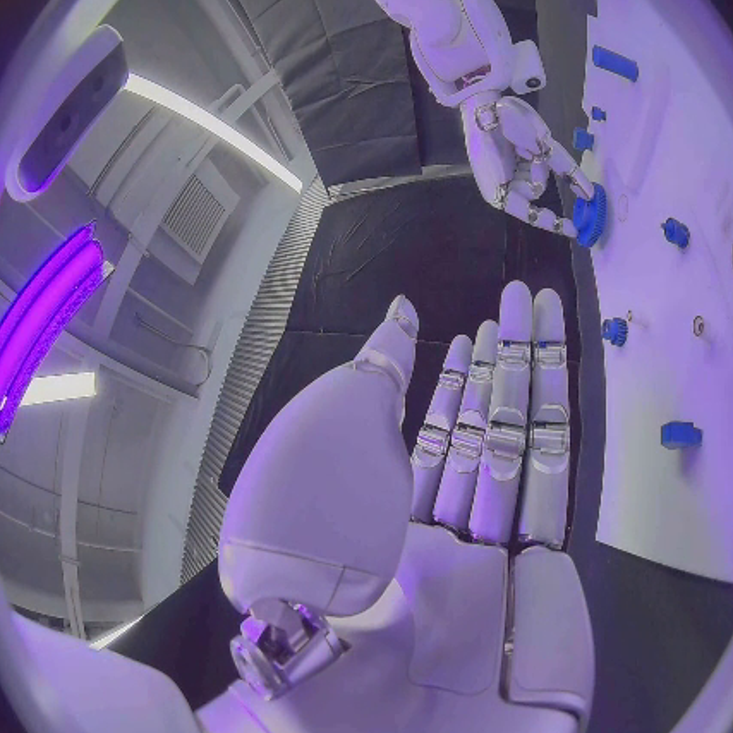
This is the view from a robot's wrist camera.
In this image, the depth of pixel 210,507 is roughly 1.181 m.
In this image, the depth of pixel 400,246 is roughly 0.987 m.
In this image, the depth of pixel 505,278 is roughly 0.709 m.
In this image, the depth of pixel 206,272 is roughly 1.810 m.
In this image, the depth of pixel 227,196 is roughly 1.835 m.
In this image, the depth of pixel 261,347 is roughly 1.386 m.
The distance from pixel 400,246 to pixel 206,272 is 1.814 m.
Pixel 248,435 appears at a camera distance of 1.033 m.
